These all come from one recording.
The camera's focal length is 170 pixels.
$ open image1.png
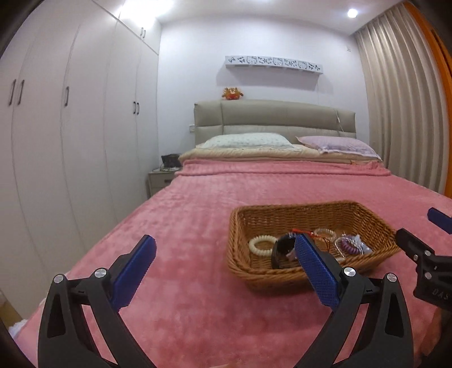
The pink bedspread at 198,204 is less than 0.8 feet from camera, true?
no
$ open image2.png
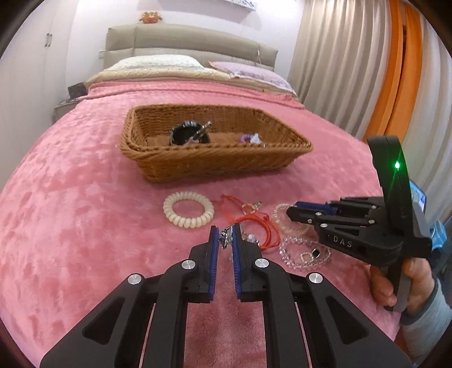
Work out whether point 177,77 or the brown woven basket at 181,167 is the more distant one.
point 177,77
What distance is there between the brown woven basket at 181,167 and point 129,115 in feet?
roughly 0.5 feet
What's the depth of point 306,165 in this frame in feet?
roughly 1.1 feet
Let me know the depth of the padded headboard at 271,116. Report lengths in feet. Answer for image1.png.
roughly 5.3 feet
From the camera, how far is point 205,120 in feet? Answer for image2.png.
roughly 1.1 feet
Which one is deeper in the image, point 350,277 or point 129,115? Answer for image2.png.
point 129,115
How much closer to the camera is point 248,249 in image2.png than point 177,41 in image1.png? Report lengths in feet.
4.9 feet
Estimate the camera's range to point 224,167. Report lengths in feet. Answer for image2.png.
roughly 0.8 feet
